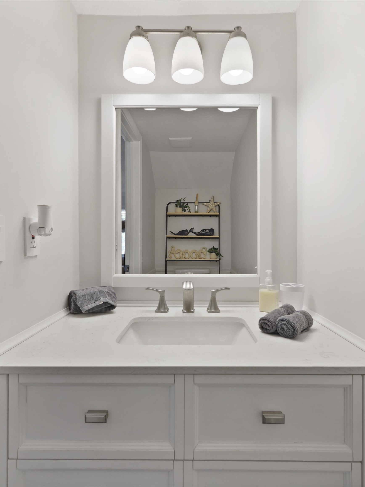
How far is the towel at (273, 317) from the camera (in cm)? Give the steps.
Endpoints: (260, 329), (294, 308)
Actual size ~ 13.3 cm
Size in the image = sqrt((294 - 260)**2 + (329 - 308)**2) = 40 px
Focal length ~ 260 px
Depth = focal length * actual size / size in the image = 260 * 13.3 / 40 = 86.5 cm
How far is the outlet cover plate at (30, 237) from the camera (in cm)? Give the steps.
Endpoints: (30, 217), (31, 256)
Actual size ~ 12.1 cm
Size in the image = sqrt((31 - 30)**2 + (256 - 217)**2) = 39 px
Depth = focal length * actual size / size in the image = 260 * 12.1 / 39 = 80.7 cm
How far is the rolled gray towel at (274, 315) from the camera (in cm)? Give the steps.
Endpoints: (260, 329), (294, 308)
Actual size ~ 13.3 cm
Size in the image = sqrt((294 - 260)**2 + (329 - 308)**2) = 40 px
Depth = focal length * actual size / size in the image = 260 * 13.3 / 40 = 86.5 cm
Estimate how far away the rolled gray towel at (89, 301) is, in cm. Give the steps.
Endpoints: (68, 301), (116, 298)
Actual size ~ 20.2 cm
Size in the image = sqrt((116 - 68)**2 + (301 - 298)**2) = 48 px
Depth = focal length * actual size / size in the image = 260 * 20.2 / 48 = 109.4 cm
